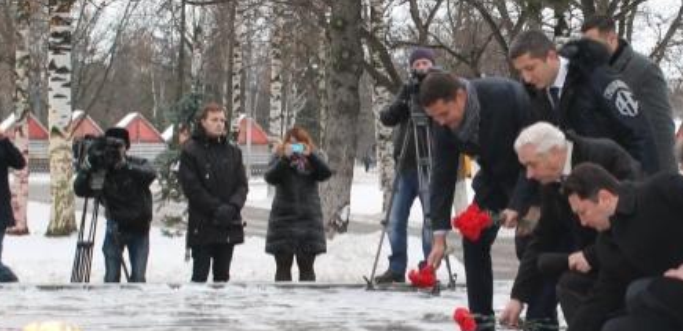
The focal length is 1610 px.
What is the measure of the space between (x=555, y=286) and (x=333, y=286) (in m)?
5.50

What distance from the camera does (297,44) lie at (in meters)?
42.2

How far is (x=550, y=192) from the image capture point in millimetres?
8696

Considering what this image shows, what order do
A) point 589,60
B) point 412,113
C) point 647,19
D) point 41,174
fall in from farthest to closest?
point 41,174 > point 647,19 > point 412,113 > point 589,60

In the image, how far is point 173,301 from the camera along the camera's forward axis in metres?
12.8

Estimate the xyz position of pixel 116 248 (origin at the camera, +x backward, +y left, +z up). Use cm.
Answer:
(-1480, 206, -76)

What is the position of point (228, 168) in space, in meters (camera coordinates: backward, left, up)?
(-14.40, 1.01, -0.03)

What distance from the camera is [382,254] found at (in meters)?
20.1

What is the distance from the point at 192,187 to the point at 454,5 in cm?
2499

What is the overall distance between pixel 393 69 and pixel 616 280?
16304mm

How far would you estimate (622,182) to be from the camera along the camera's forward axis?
25.5 feet

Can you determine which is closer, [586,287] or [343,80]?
[586,287]

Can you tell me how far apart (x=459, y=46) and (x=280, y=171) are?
27.4 m

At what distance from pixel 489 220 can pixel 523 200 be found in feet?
1.24

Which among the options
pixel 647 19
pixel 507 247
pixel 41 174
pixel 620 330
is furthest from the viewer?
pixel 41 174

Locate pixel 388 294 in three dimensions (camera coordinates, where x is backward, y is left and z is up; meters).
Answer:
(-14.14, -0.42, -1.14)

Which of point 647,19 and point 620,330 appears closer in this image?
point 620,330

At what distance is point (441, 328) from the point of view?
11.4m

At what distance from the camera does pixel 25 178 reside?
91.7ft

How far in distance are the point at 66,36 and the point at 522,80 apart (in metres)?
16.4

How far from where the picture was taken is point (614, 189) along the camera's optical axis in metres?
7.64

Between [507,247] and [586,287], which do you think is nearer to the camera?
[586,287]

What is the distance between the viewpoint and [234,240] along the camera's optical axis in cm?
1432
